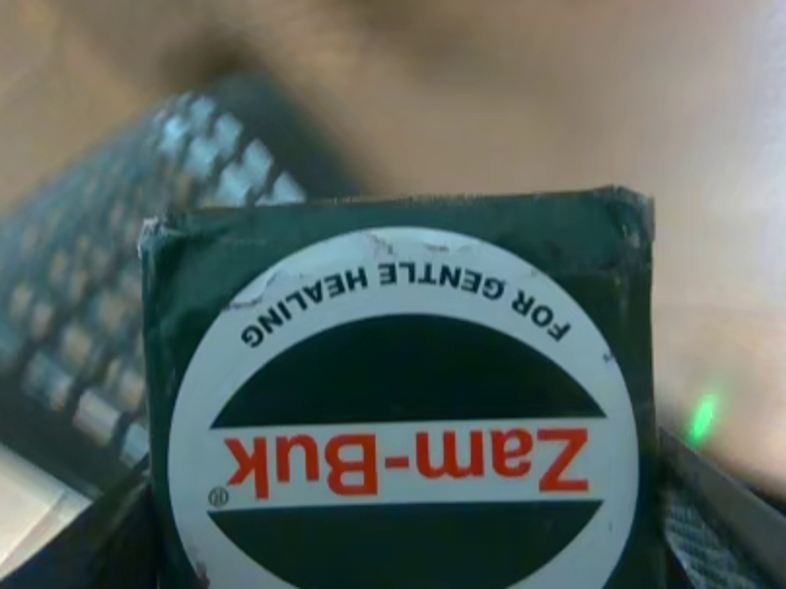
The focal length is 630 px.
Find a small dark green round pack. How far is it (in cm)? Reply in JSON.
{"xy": [397, 343], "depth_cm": 6.8}
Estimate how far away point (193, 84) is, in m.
0.55
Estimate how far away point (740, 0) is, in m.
0.19
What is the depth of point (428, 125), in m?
0.35
